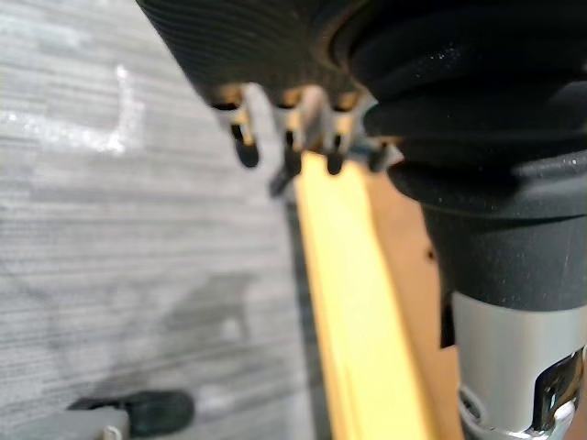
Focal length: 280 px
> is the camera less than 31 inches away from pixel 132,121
Yes
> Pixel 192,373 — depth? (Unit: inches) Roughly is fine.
20 inches
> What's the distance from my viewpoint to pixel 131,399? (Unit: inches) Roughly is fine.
18 inches
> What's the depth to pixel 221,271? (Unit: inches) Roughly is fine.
23 inches
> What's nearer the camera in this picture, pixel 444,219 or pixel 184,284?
Pixel 444,219
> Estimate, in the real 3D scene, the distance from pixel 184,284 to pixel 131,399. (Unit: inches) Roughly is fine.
8 inches
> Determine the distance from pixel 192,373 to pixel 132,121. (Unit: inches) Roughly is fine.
22 inches
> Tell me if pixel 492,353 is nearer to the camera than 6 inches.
Yes
